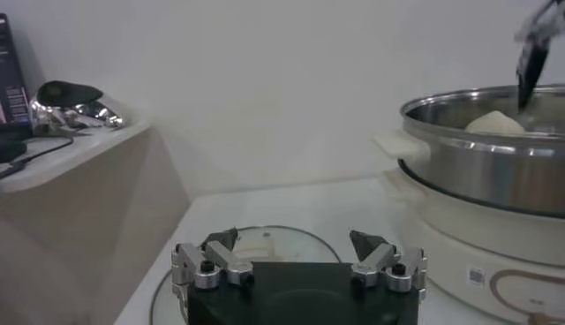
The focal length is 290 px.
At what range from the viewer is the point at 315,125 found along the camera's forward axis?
68.3cm

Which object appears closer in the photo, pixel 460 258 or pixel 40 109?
pixel 460 258

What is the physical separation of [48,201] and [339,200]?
2.551 feet

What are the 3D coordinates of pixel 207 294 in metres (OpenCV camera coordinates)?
(-0.037, 0.062, 0.137)

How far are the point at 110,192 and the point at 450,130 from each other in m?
0.797

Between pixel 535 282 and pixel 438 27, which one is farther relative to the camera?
pixel 438 27

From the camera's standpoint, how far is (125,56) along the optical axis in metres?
0.651

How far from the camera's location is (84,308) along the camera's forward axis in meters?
0.914

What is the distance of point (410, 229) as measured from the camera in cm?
41.3

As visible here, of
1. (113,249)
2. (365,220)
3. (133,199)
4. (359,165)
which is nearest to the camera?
(365,220)

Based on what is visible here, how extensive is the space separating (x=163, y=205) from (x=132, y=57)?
0.371 metres

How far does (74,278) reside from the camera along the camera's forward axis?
873 mm

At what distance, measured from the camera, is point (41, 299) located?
90.9 centimetres

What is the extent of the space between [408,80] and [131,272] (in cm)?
91.0

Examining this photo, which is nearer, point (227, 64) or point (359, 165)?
point (227, 64)

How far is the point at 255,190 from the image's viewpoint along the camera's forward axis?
2.401ft

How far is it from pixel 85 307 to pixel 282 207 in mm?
776

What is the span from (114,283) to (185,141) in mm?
524

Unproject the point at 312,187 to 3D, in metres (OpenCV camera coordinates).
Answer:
(0.070, 0.057, 0.706)

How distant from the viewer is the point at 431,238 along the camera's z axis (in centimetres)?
36.4

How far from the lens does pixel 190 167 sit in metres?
0.736

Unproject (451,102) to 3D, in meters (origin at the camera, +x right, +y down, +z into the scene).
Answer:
(0.269, -0.100, 0.463)

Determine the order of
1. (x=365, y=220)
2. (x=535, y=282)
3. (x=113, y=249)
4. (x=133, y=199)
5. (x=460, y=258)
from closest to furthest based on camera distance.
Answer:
(x=535, y=282)
(x=460, y=258)
(x=365, y=220)
(x=133, y=199)
(x=113, y=249)
